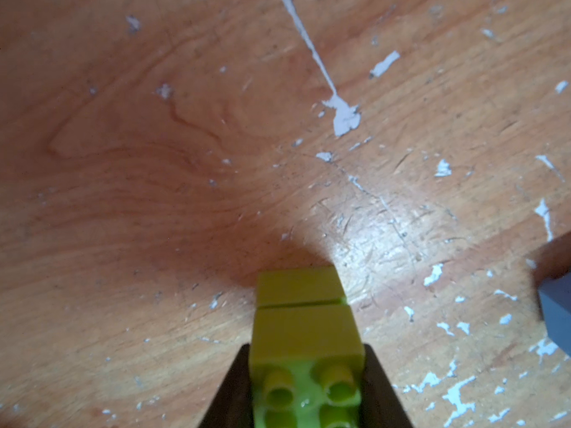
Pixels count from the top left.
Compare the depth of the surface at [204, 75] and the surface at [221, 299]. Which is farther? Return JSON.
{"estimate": "surface at [221, 299]"}
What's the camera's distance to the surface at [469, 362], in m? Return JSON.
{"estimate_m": 0.14}
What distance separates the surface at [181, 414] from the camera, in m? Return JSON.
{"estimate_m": 0.14}
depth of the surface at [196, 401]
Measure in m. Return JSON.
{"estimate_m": 0.13}
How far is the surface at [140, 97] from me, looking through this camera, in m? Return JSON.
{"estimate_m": 0.09}
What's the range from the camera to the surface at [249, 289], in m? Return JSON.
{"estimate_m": 0.12}
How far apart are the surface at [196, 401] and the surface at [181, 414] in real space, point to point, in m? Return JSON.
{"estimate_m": 0.01}
